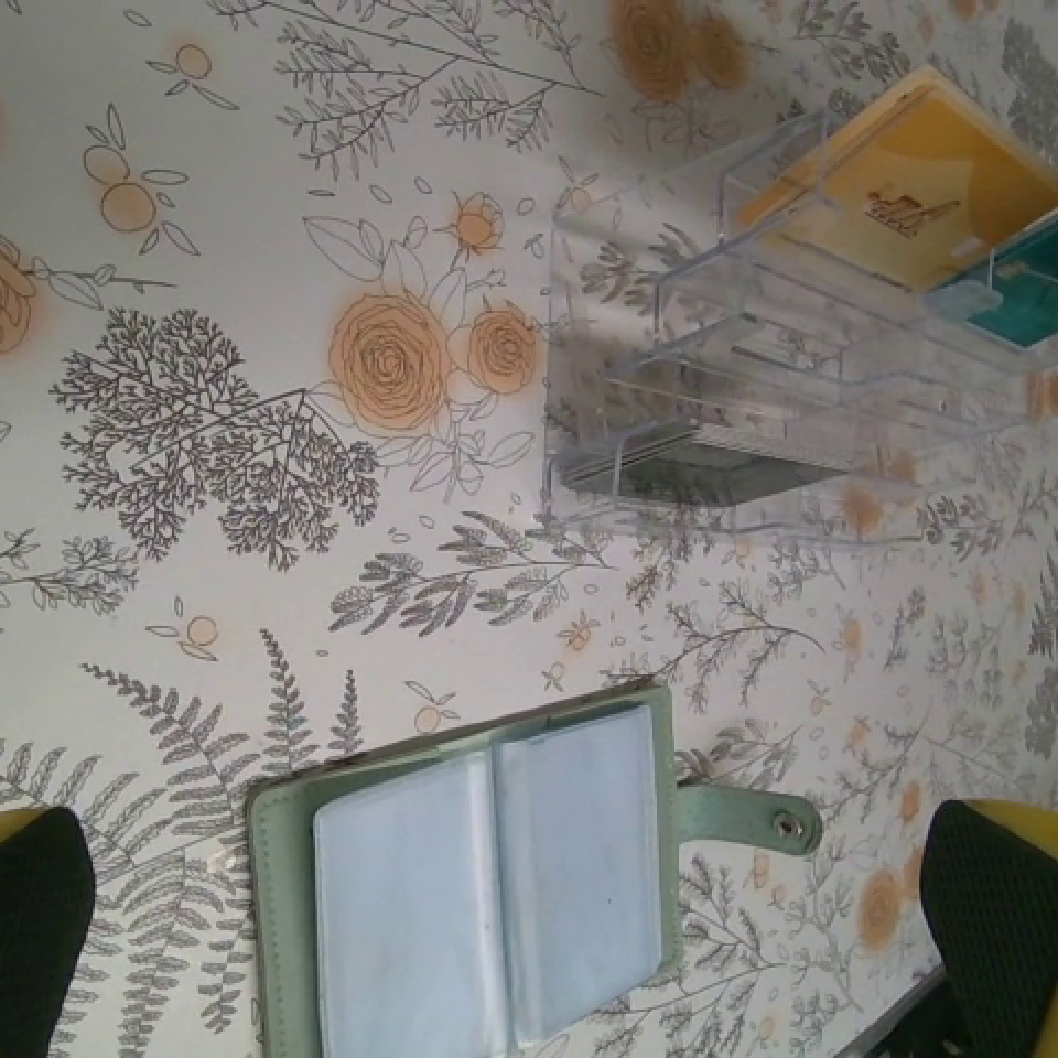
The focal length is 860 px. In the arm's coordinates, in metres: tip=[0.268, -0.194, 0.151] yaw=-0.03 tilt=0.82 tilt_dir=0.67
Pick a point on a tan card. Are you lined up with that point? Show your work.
Tan card: pixel (922, 186)
Where the gripper would land, going straight down: (132, 700)
Offset right in the picture ~ 0.172 m
Offset up in the picture ~ 0.131 m
Picture right, in the arm's axes = (cos(yaw), sin(yaw)) = (cos(-0.03), sin(-0.03)) = (1.000, -0.030)
Picture up, in the arm's axes = (-sin(yaw), cos(yaw)) = (0.030, 1.000)
Move = offset right * picture right + offset up * picture up = 0.172 * (1.000, -0.030) + 0.131 * (0.030, 1.000) = (0.176, 0.126) m
New position = tip + move = (0.268, -0.194) + (0.176, 0.126) = (0.444, -0.068) m
Length of the move = sqrt(0.176**2 + 0.126**2) = 0.216 m
Lined up (within 0.02 m)? 0.216 >= 0.02, so no
